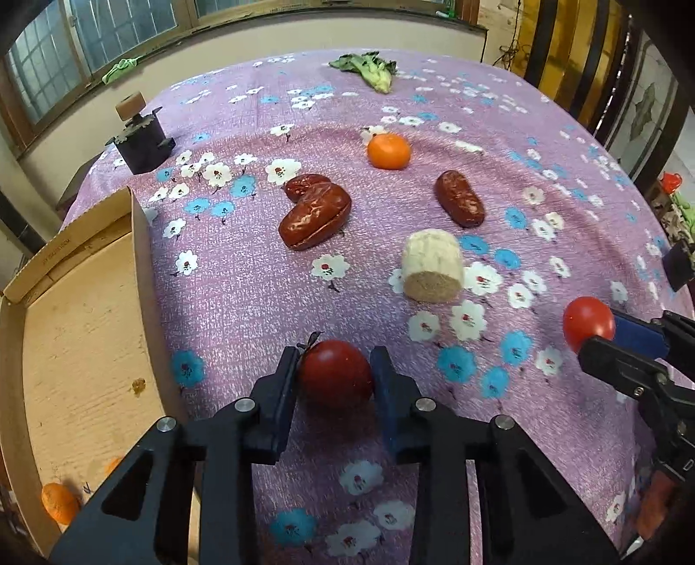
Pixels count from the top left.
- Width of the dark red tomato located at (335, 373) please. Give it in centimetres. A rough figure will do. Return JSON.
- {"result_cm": 3}
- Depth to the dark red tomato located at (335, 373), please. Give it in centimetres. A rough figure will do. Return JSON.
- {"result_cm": 10}
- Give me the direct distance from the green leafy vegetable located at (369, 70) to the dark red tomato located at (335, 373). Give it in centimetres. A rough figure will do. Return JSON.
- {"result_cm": 40}
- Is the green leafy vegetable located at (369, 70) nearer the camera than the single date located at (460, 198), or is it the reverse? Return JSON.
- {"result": "single date"}
